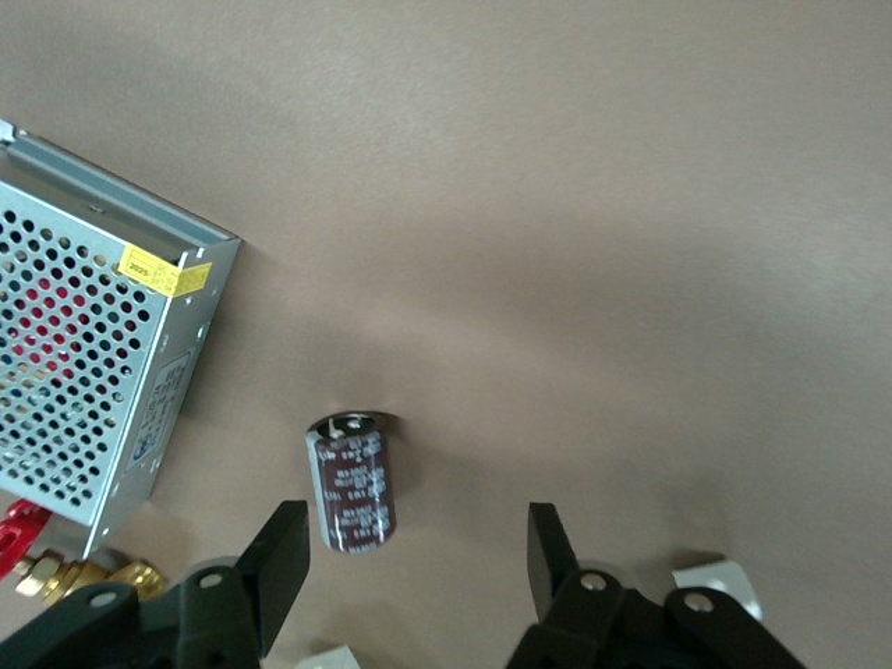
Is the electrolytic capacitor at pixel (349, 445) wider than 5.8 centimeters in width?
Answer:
No.
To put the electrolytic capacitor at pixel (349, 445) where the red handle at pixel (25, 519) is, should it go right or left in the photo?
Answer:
Left.
